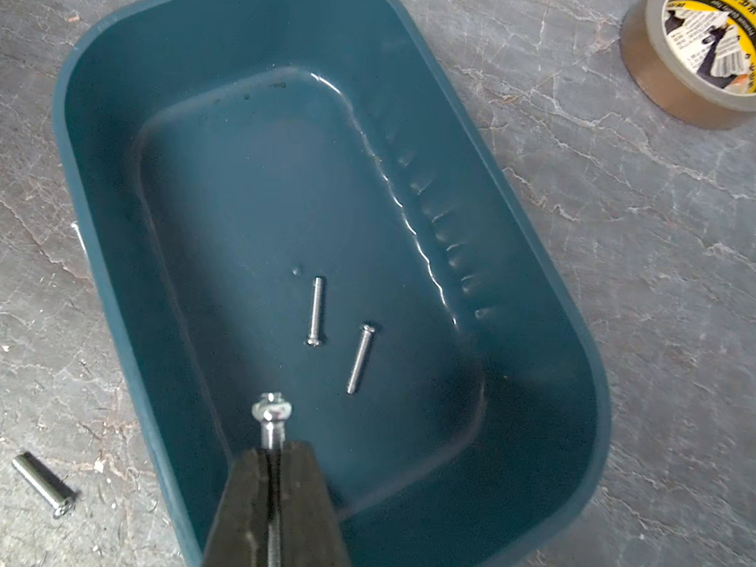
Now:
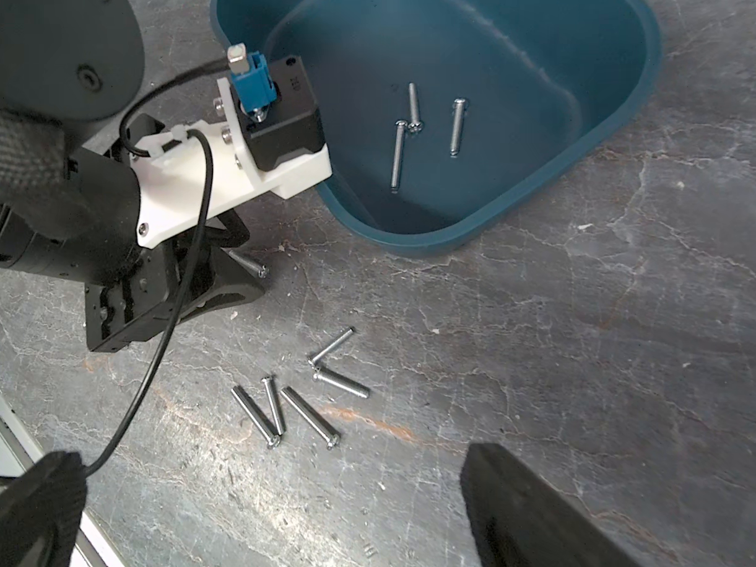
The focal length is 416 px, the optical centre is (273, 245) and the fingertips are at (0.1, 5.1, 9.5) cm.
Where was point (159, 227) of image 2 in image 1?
out of view
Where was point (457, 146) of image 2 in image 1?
[355, 388]
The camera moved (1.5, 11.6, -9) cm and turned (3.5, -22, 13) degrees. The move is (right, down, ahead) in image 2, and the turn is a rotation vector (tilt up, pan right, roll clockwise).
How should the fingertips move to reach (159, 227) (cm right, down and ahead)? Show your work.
In image 1: out of view, so can't triangulate
Estimated depth ≈ 18.9 cm
Right of the camera = (x − centre x) × depth ÷ focal length = (159 − 273) × 18.9 ÷ 416 = -5.2 cm
Down from the camera = (y − centre y) × depth ÷ focal length = (227 − 245) × 18.9 ÷ 416 = -0.8 cm
Offset = (right, down, depth) − fingertips = (-5.2, -0.8, 18.9) − (0.1, 5.1, 9.5) = (-5.3, -5.9, 9.4) cm
Is that point where the fingertips would close? no
